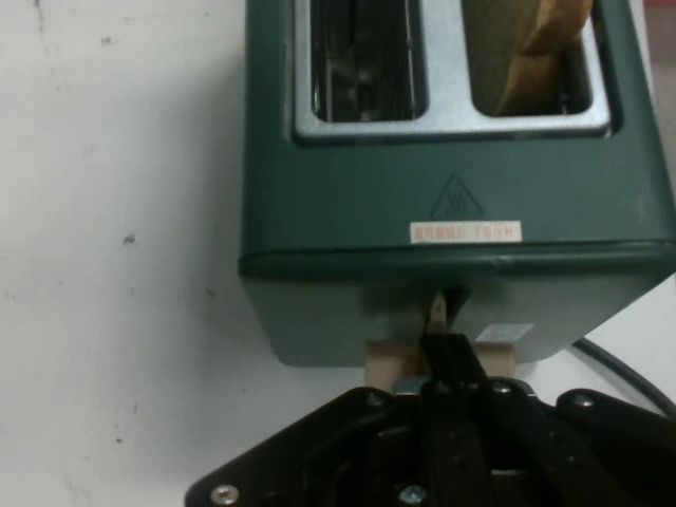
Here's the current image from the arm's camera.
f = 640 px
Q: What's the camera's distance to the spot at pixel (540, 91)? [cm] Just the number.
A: 21.1
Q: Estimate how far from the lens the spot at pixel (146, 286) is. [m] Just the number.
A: 0.345
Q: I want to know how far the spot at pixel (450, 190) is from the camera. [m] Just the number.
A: 0.183
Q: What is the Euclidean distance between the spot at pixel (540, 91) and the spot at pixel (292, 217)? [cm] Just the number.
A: 9.5
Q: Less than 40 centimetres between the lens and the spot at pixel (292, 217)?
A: Yes
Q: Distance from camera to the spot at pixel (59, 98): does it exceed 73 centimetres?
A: No
